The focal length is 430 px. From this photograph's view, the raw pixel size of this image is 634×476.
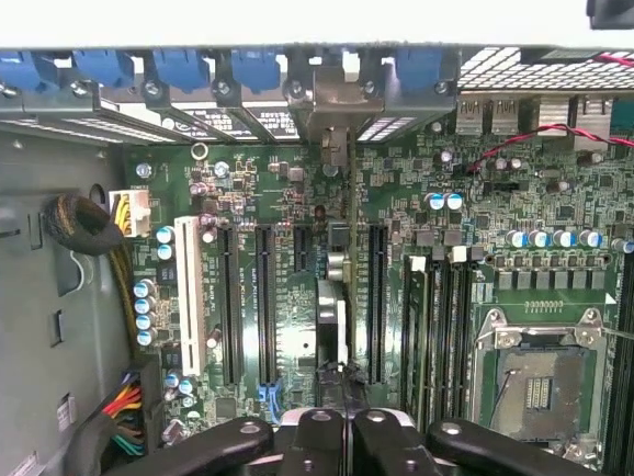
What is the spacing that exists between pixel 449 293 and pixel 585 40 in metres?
0.173

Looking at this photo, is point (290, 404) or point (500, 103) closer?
point (500, 103)

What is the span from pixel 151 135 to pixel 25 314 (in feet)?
0.290

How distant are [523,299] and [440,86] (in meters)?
0.164

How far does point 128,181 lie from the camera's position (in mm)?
233

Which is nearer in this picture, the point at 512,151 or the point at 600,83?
the point at 600,83

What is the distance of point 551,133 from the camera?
7.95 inches

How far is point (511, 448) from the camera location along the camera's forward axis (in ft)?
0.303

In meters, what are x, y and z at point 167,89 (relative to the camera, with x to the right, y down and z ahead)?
(-0.042, -0.042, 0.122)

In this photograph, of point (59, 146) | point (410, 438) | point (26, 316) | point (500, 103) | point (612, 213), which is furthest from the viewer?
point (612, 213)

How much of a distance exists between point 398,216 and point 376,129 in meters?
0.073

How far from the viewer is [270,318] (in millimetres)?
242

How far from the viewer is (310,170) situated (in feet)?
0.763

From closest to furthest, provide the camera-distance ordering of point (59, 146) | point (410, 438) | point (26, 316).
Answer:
point (410, 438) → point (26, 316) → point (59, 146)

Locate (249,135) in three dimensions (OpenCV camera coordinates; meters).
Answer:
(-0.032, -0.049, 0.206)

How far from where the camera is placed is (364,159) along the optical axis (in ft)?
0.762

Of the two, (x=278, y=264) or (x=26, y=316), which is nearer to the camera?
(x=26, y=316)

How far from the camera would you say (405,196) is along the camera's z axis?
0.234m

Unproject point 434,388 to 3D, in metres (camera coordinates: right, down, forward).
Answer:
(0.068, 0.087, 0.246)

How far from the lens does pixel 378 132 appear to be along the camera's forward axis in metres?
0.183

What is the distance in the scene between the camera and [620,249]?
9.27 inches

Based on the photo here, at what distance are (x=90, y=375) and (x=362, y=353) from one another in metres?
0.141

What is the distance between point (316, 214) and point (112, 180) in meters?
0.110
